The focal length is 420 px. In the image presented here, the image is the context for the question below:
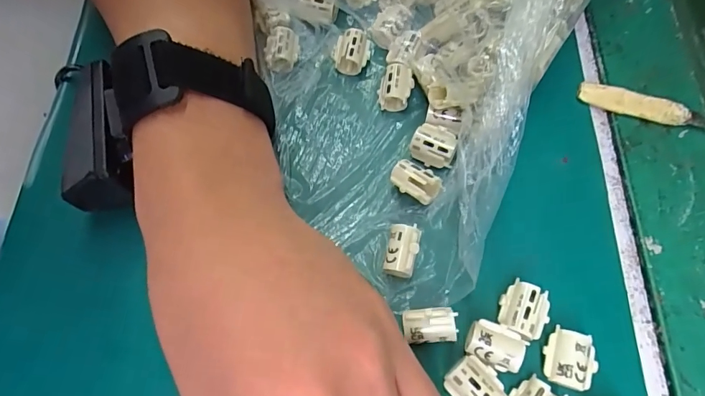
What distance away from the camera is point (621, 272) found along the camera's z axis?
192 millimetres

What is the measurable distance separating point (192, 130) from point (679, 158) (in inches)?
9.00

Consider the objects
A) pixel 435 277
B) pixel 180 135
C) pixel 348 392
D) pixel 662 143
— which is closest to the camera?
pixel 348 392

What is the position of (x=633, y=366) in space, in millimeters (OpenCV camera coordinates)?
(121, 72, 179)

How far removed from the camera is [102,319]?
0.189 m

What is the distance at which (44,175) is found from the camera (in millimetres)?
217

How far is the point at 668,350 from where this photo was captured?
0.586ft

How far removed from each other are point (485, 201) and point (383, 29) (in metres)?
0.116

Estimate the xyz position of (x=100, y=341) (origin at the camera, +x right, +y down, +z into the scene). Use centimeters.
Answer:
(-11.3, 6.5, 18.8)

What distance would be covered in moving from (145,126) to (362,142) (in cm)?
10.2

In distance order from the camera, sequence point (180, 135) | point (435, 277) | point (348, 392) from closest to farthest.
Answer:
point (348, 392) → point (180, 135) → point (435, 277)

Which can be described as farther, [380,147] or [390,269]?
[380,147]

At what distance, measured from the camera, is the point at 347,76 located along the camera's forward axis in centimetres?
23.4

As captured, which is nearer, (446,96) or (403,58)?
(446,96)

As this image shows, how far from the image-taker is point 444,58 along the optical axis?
21.6 centimetres

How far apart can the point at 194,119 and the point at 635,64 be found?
23.2 cm

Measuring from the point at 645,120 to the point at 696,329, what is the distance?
3.99 inches

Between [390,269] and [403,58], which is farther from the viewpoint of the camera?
[403,58]

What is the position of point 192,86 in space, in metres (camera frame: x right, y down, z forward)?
(-0.065, -0.045, 0.169)

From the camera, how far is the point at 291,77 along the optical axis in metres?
0.224

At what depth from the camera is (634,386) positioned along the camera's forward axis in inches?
6.96

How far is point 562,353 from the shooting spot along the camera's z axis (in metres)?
0.171

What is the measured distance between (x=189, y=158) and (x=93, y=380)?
11.1cm
